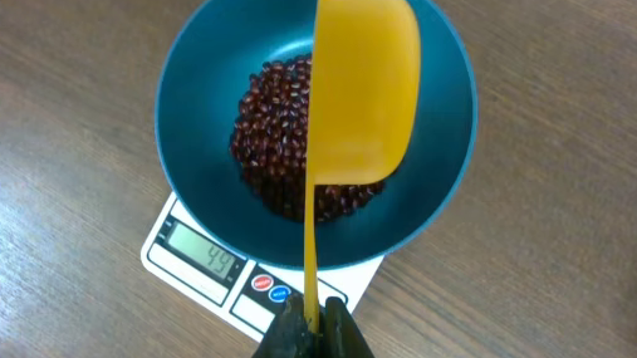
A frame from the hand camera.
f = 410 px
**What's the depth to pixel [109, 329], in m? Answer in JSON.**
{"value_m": 0.31}

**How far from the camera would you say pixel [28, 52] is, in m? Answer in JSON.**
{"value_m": 0.34}

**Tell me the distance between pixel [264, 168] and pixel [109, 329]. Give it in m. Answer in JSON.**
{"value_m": 0.18}

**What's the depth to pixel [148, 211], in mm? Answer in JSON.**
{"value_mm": 320}

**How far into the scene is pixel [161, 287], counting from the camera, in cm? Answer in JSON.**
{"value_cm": 31}

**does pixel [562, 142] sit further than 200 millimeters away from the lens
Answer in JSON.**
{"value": true}

